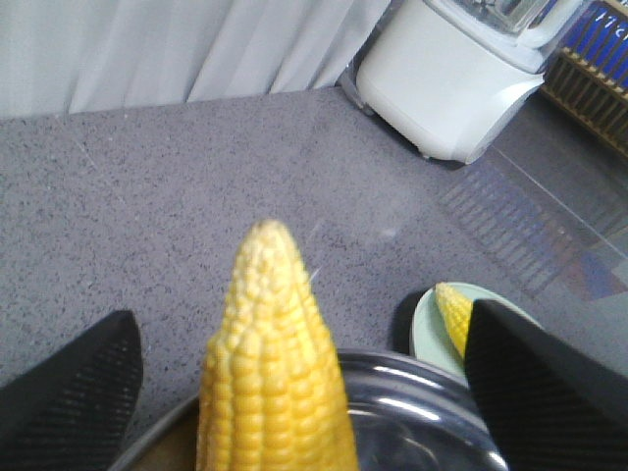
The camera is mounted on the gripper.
Check the distance from my fingertips to the white plate. Answer: 0.313 m
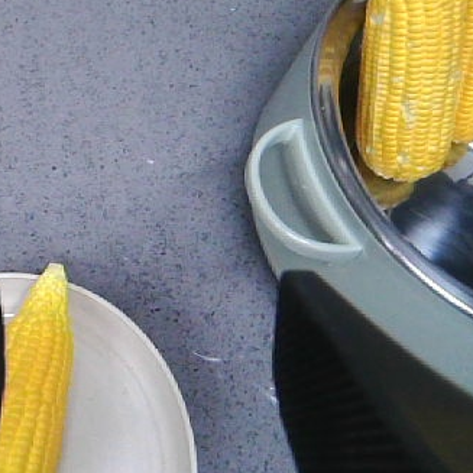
Check the distance from my fingertips to the white plate. Answer: 0.284 m
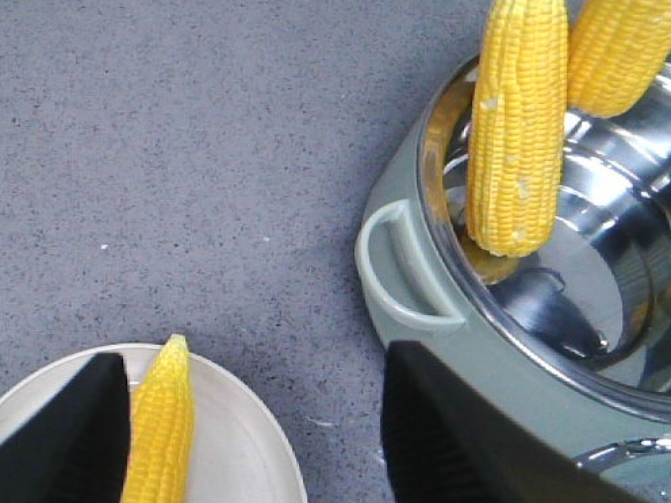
Check the distance from my fingertips to the corn located at column 641, row 2. Answer: 0.320 m
